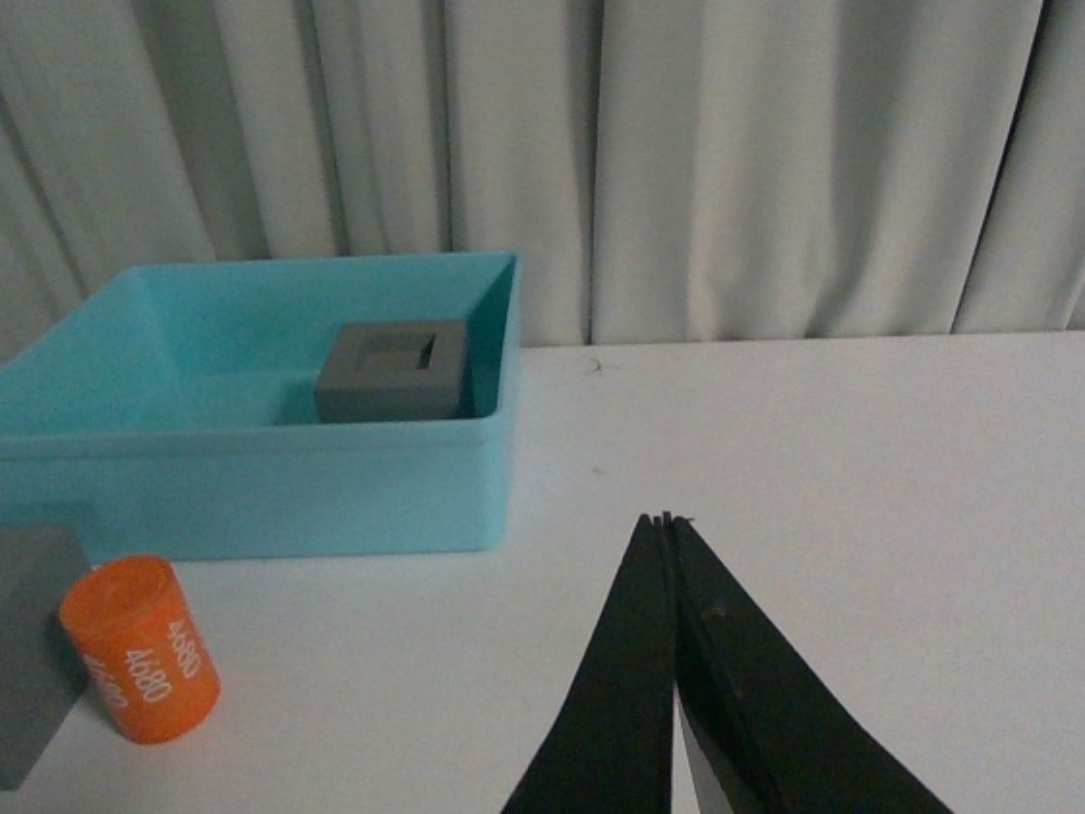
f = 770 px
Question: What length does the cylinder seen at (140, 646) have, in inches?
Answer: 3.6

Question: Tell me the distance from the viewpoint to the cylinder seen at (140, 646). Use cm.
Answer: 33.3

